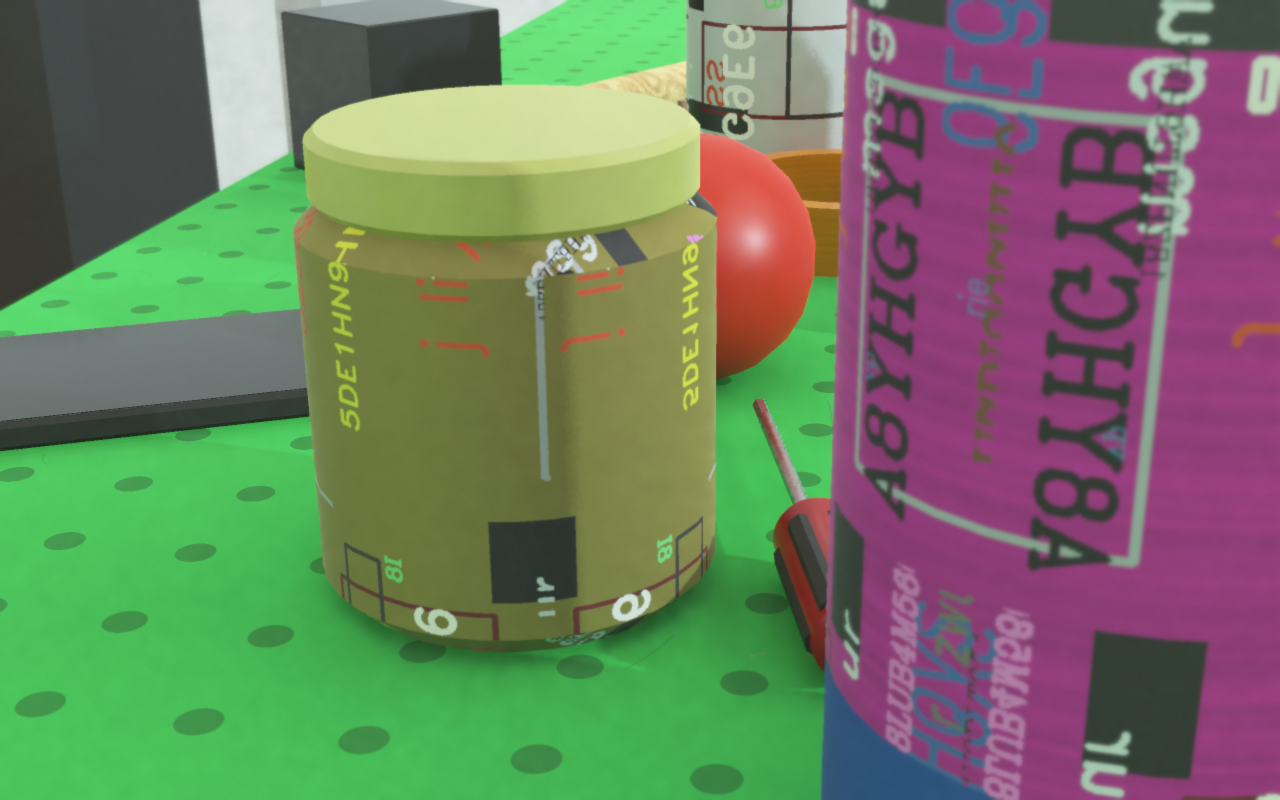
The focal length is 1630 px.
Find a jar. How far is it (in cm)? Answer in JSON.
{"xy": [510, 360], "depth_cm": 29.8}
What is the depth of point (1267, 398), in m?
0.182
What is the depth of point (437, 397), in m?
0.302
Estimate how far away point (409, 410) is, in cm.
30.5
